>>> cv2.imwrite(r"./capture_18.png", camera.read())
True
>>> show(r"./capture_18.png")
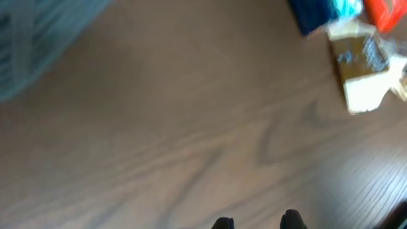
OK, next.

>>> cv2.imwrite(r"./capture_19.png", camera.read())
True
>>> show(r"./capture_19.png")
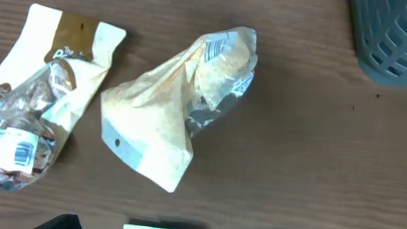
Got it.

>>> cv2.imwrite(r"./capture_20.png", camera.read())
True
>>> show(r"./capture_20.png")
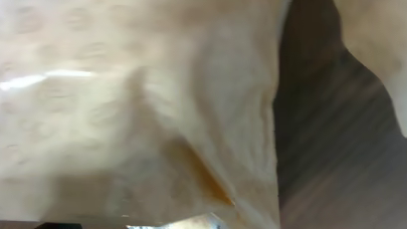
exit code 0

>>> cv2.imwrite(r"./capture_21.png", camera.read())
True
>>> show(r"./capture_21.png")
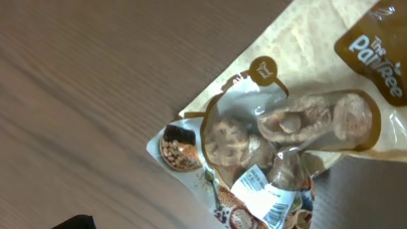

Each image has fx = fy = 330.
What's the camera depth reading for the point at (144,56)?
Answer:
30.1 cm
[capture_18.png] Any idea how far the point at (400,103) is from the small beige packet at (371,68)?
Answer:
12.8 cm
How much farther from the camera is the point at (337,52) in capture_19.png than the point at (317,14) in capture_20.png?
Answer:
27.8 cm
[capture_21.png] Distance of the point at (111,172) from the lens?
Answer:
35.3 cm
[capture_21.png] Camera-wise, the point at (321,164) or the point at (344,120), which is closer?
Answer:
the point at (344,120)
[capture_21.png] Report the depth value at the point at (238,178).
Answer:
24.6 cm
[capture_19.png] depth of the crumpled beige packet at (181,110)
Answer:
32.3 cm
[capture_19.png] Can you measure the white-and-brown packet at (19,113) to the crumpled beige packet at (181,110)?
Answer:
16.1 cm
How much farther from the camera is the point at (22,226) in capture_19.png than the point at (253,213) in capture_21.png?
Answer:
9.9 cm
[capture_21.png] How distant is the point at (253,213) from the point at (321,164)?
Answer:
6.5 cm
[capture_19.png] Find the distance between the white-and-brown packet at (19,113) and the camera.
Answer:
34.1 cm
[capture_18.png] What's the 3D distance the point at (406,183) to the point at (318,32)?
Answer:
26.8 cm
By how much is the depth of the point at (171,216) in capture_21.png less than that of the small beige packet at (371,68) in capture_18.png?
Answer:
9.2 cm
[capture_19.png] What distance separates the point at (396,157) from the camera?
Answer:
36.2 cm
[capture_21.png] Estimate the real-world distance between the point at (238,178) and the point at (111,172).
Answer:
16.4 cm
